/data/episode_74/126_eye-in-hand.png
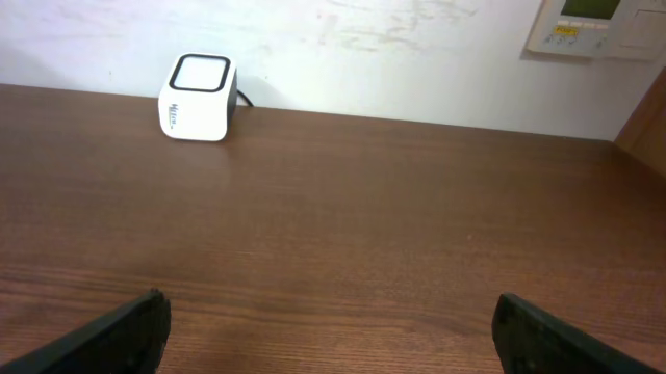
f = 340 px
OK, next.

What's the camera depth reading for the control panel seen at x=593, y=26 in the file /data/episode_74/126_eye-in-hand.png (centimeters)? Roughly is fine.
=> ~54 cm
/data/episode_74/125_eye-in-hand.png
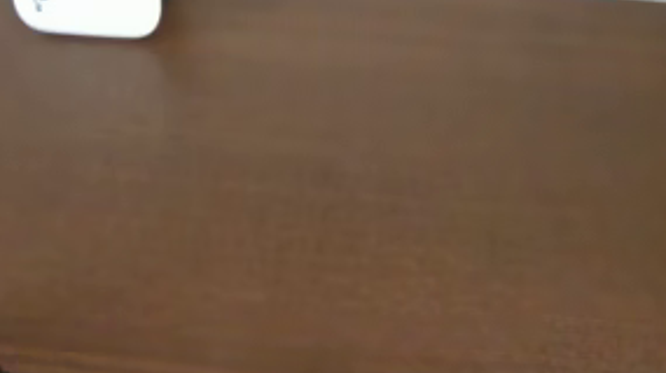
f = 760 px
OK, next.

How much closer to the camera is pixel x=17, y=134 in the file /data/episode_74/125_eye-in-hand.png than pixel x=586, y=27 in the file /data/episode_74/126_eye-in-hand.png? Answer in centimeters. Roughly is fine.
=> 14 cm
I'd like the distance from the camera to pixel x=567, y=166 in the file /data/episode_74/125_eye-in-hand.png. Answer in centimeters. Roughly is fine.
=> ~41 cm
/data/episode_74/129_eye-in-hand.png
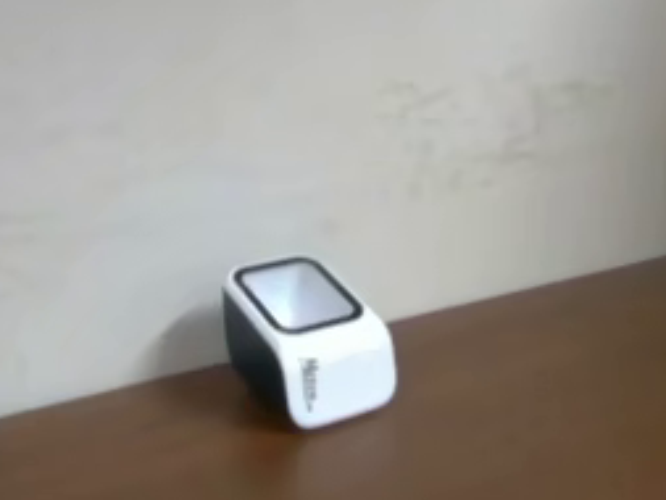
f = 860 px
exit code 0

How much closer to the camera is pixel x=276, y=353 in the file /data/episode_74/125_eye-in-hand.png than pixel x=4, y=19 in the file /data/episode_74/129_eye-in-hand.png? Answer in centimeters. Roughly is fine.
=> 28 cm
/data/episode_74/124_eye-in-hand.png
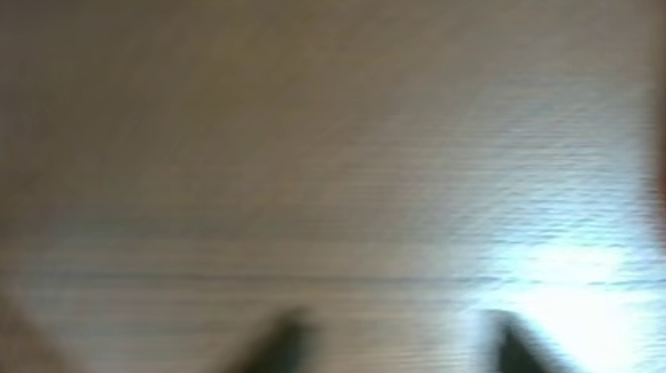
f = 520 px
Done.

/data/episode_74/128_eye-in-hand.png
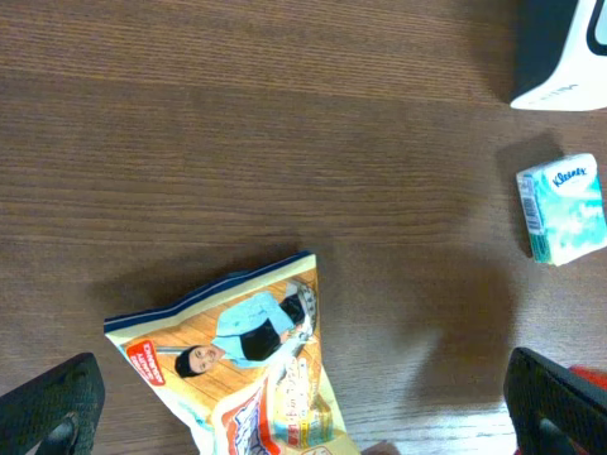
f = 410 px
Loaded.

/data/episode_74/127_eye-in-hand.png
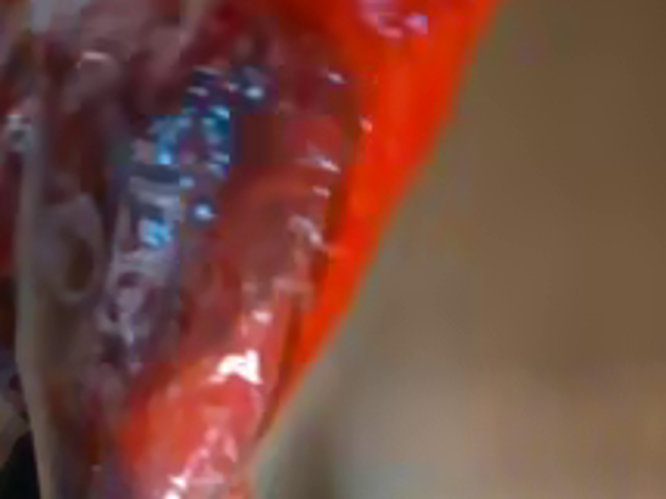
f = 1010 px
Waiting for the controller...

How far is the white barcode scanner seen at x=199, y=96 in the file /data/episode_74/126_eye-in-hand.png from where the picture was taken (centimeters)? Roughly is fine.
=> ~45 cm
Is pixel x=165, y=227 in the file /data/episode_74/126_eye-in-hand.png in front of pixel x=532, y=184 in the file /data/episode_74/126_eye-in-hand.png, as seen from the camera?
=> yes
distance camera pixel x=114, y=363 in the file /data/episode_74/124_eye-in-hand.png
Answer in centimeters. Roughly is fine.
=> ~21 cm
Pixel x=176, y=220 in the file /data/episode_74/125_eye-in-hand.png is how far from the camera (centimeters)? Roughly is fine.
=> ~35 cm
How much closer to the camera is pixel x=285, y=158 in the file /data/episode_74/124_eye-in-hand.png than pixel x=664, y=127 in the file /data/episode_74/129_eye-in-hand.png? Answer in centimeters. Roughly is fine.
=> 74 cm
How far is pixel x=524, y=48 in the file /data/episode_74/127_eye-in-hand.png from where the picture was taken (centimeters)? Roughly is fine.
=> ~66 cm
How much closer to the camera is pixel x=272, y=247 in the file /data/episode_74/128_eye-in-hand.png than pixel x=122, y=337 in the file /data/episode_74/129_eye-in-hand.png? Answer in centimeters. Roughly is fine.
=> 37 cm
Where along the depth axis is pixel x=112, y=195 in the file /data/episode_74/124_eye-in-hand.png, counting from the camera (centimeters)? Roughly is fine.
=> ~19 cm
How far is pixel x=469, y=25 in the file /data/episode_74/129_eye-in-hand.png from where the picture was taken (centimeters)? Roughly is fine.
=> ~77 cm
